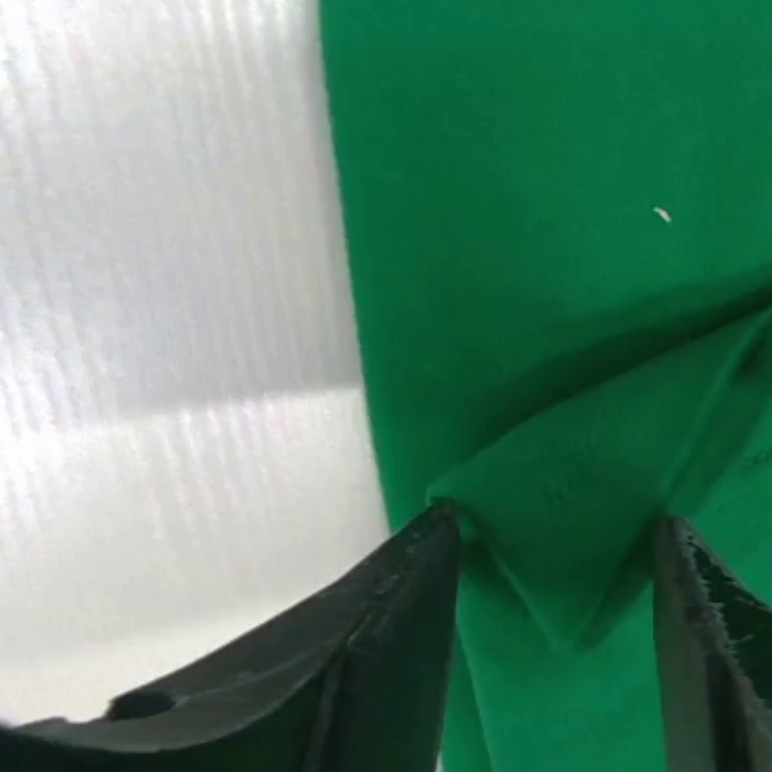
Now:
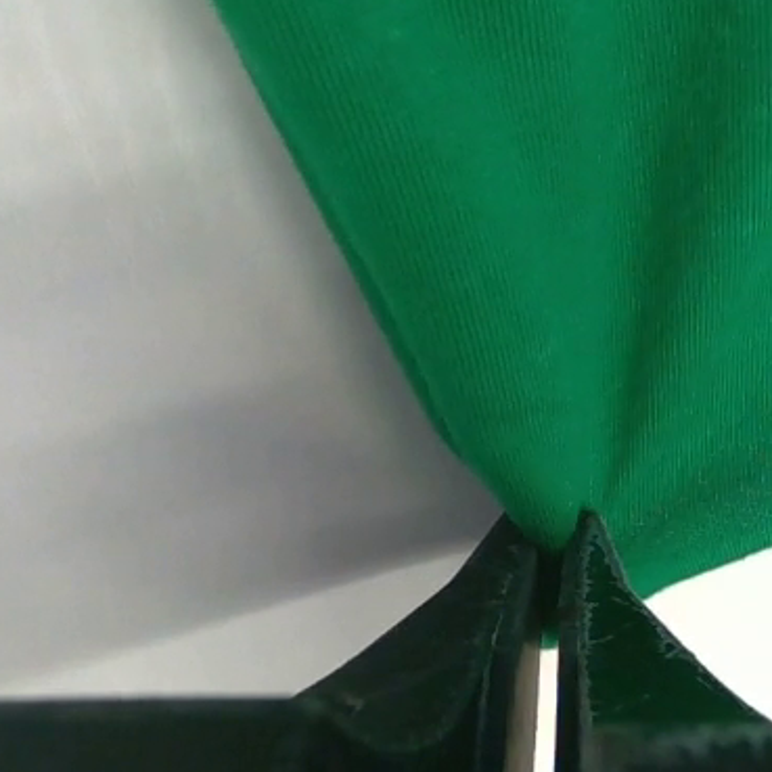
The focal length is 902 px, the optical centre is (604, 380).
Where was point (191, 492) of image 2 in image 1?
out of view
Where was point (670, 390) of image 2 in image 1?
out of view
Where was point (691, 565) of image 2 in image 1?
out of view
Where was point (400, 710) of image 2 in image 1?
on the gripper
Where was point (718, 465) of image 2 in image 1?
out of view
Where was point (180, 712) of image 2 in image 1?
on the gripper
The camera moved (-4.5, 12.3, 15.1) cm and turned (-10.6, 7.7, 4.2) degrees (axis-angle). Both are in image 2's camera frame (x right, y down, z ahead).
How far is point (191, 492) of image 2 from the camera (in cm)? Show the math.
Same point in image 1: out of view, so can't triangulate
Estimated depth: about 11.7 cm
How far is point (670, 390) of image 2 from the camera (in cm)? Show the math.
Same point in image 1: out of view, so can't triangulate
Estimated depth: about 14.0 cm
